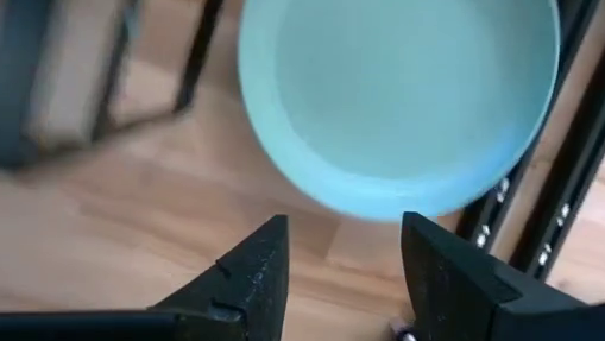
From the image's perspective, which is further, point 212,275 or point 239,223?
point 239,223

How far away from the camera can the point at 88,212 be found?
255mm

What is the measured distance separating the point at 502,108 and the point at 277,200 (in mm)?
167

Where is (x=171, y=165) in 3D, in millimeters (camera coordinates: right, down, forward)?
(-86, -3, 255)

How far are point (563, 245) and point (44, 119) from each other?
38.5 centimetres

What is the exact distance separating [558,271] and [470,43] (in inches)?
7.83

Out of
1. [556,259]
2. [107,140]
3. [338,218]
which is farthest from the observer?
[556,259]

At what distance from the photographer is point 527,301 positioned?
6.0 centimetres

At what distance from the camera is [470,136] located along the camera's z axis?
267 mm

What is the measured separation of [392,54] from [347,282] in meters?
0.167

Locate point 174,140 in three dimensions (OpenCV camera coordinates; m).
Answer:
(-0.083, -0.019, 0.252)

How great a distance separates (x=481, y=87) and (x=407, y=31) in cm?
6.6

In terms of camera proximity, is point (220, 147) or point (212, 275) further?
point (220, 147)

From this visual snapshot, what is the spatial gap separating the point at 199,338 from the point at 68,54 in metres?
0.249

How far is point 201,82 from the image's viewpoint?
0.807 feet

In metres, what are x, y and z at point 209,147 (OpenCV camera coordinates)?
(-0.061, -0.015, 0.255)

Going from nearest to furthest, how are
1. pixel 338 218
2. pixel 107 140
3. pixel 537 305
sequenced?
pixel 537 305 < pixel 107 140 < pixel 338 218

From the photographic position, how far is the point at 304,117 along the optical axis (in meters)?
0.252

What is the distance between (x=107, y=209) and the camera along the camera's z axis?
25.6 centimetres

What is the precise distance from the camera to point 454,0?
249mm

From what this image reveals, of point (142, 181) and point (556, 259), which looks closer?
point (142, 181)

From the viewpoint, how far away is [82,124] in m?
0.243

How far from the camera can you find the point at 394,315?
299mm
